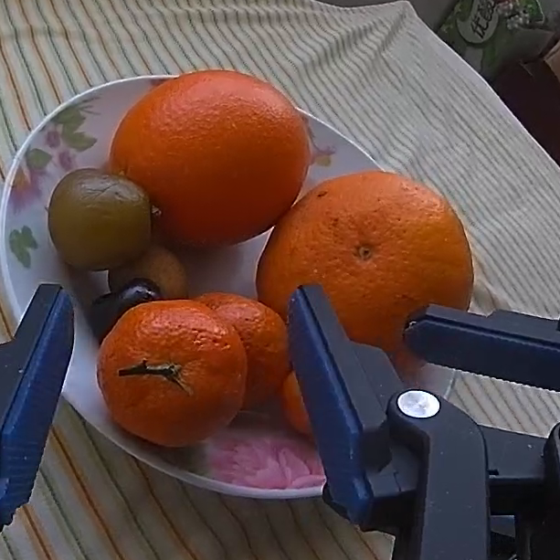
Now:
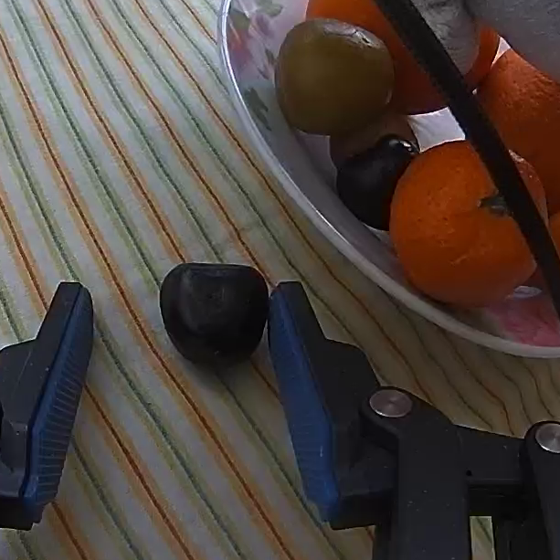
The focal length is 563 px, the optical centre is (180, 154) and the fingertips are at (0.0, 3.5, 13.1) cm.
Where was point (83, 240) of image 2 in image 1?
out of view
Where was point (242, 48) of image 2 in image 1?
[31, 188]
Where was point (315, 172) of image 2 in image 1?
[79, 304]
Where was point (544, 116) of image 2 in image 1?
[313, 266]
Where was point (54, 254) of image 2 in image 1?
out of view
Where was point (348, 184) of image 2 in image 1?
[97, 318]
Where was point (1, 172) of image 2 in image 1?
out of view
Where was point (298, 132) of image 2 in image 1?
[71, 266]
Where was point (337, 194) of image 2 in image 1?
[90, 325]
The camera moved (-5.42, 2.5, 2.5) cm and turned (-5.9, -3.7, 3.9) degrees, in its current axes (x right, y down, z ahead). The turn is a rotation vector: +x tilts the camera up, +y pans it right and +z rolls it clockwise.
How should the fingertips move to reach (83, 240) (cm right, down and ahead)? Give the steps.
Match in image 1: out of view, so can't triangulate
Estimated depth ≈ 13.8 cm
Right of the camera = (x - centre x) * depth / focal length = (83 - 180) * 13.8 / 563 = -2.4 cm
Down from the camera = (y - centre y) * depth / focal length = (240 - 154) * 13.8 / 563 = 2.1 cm
From the fingertips = (right, down, depth) - fingertips = (-2.4, 2.1, 13.8) - (0.0, 3.5, 13.1) = (-2.4, -1.4, 0.7) cm
Between the fingers? maybe
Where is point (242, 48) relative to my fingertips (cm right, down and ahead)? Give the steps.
Match in image 1: (31, 188)
Lens distortion: small
Corrected for the turn = (31, 188) rotated by (5.9, 3.7, -3.9) degrees = (70, 139)
Shift in x = 70 - 242 = -172 px
Pixels from centre = 70 - 180 = -110 px
Depth = (focal length * move right - pixels from centre * move ahead) / shift = (563 * (-5.42) - (-110) * 2.5) / (-172) = (-3051.46 - (-275)) / (-172) = -2776.46 / (-172) = 16.1 cm
Right of the camera = (x - centre x) * depth / focal length = (242 - 180) * 16.1 / 563 = 1.8 cm
Down from the camera = (y - centre y) * depth / focal length = (48 - 154) * 16.1 / 563 = -3.0 cm
From the fingertips = (right, down, depth) - fingertips = (1.8, -3.0, 16.1) - (0.0, 3.5, 13.1) = (1.8, -6.5, 3.0) cm
Between the fingers? no
